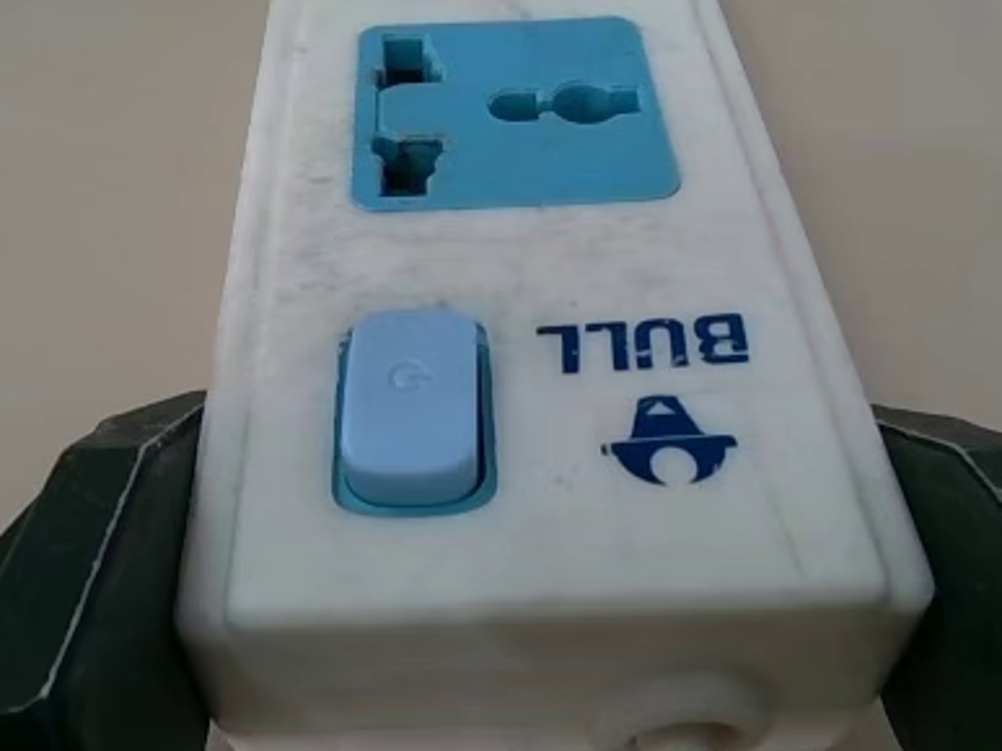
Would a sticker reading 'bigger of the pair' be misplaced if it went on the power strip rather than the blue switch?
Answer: No.
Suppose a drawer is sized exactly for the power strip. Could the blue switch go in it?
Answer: Yes.
